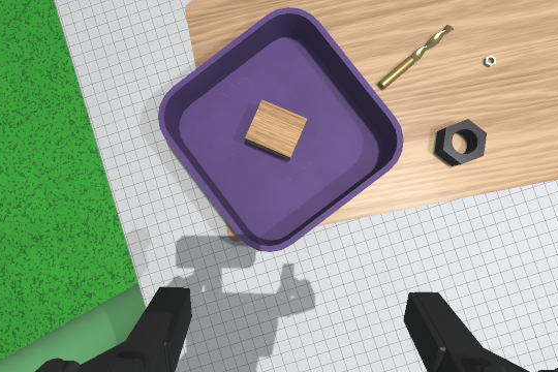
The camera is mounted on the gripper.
Q: Robot, how far up or down in your own frame do you need to shift to line up with the tray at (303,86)? Roughly is fine.
A: Up: 4 centimetres
Q: Robot, how far up or down in your own frame do you need to shift to line up with the nut at (492,61)? Roughly is fine.
A: Up: 6 centimetres
Q: Robot, how far up or down in your own frame do you need to shift to line up with the drill bit? Roughly is fine.
A: Up: 6 centimetres
Q: Robot, how far up or down in your own frame do you need to shift to line up with the spot at pixel (520,7)? Roughly is fine.
A: Up: 11 centimetres
